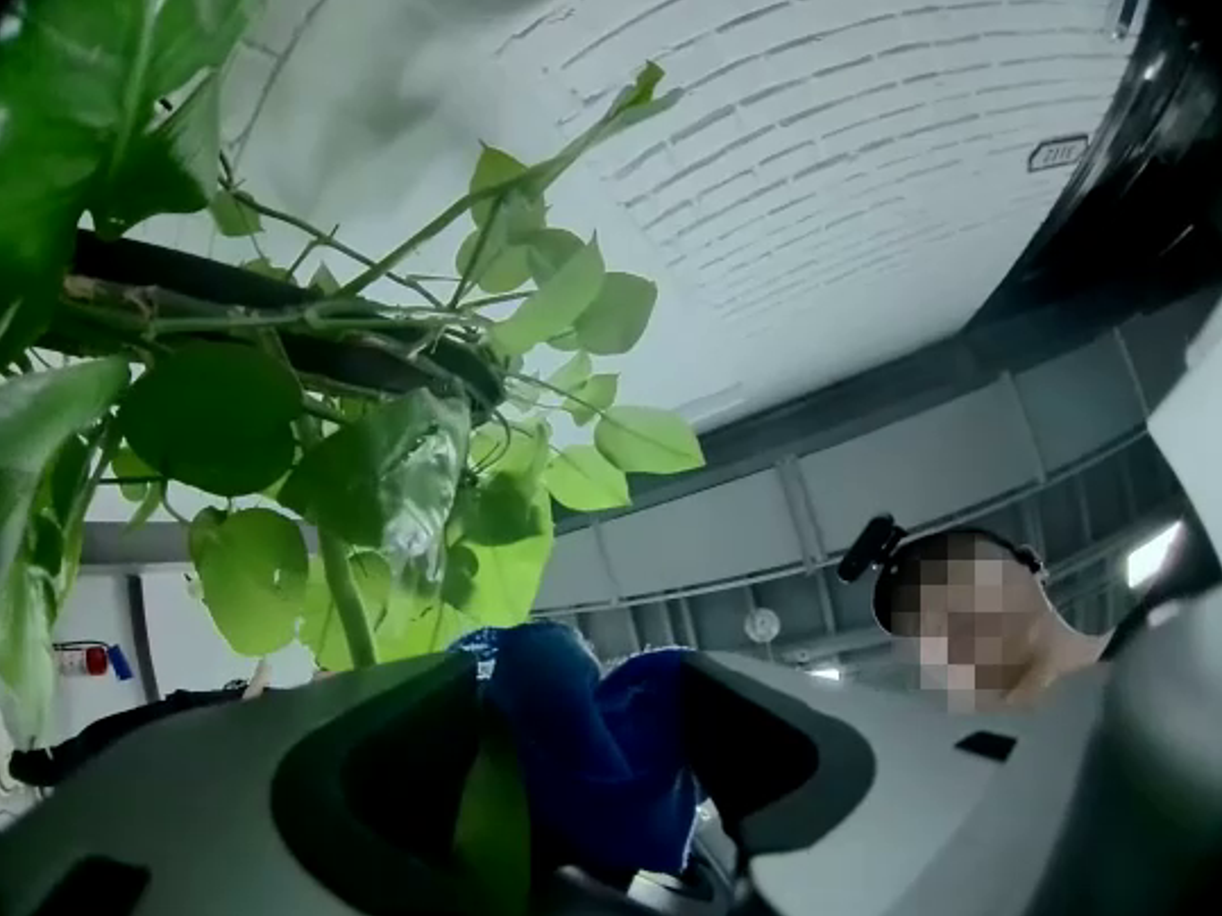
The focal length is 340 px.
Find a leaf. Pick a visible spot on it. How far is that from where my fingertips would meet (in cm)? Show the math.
Where the fingertips would meet: pixel (608, 643), depth ≈ 11.0 cm
Leaf: pixel (638, 438), depth ≈ 48.3 cm
Forward = object depth − fingertip depth = 48.3 − 11.0 = 37.3 cm
Right of the fingertips ≈ 6.7 cm
Down from the fingertips ≈ -12.2 cm
Distance = √(forward² + right² + down²) = √(37.3² + 6.7² + (-12.2)²) = 39.8 cm
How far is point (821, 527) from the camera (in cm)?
160.7
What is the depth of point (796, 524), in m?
1.679
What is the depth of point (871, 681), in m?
1.627
